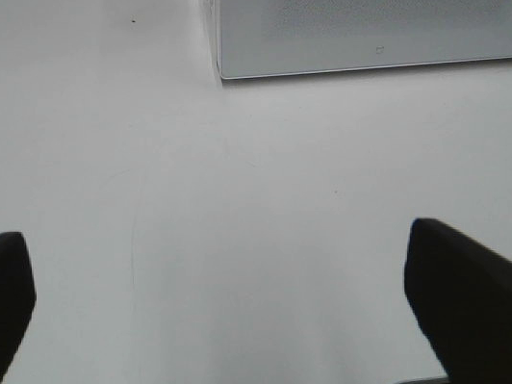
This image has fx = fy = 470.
lateral correction for the microwave at x=294, y=8	right
lens-to-microwave at x=294, y=8 distance (inches)	18.7
